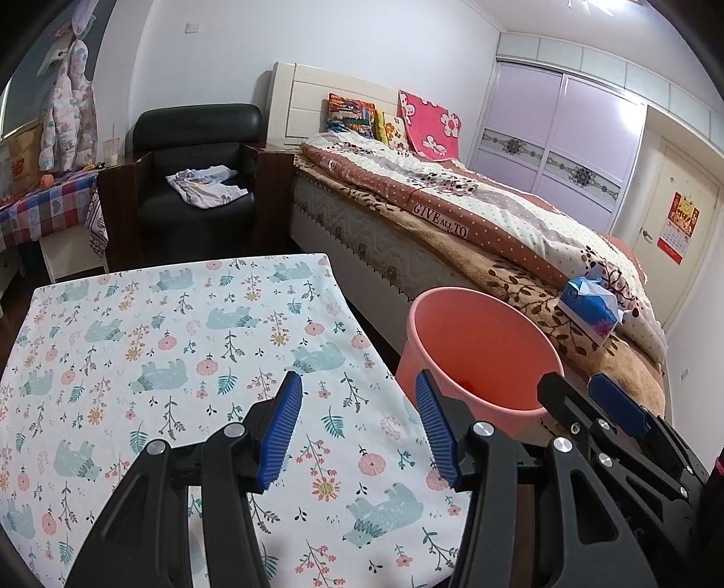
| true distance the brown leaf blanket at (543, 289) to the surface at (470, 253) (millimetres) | 194 |
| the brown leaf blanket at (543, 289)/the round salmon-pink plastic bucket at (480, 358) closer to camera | round salmon-pink plastic bucket |
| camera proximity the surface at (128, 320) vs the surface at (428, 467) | surface at (428, 467) |
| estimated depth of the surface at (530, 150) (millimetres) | 2133 |
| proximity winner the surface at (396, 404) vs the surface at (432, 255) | surface at (396, 404) |
